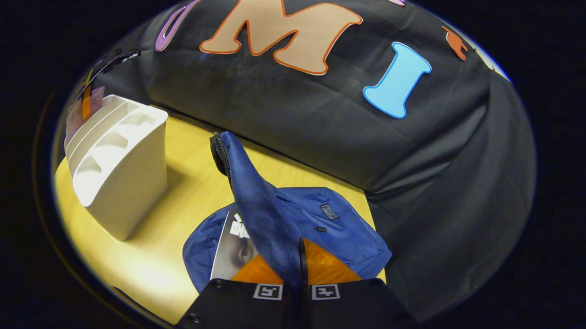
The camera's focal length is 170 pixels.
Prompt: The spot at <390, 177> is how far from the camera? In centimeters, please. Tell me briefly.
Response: Approximately 57 centimeters.

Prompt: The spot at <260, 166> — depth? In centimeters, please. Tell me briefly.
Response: Depth: 51 centimeters.

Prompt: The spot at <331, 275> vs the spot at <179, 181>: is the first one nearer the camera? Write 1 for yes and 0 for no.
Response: 1

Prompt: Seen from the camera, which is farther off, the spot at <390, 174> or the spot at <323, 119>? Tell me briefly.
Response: My answer is the spot at <390, 174>.

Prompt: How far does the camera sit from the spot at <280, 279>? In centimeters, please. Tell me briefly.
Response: That's 7 centimeters.

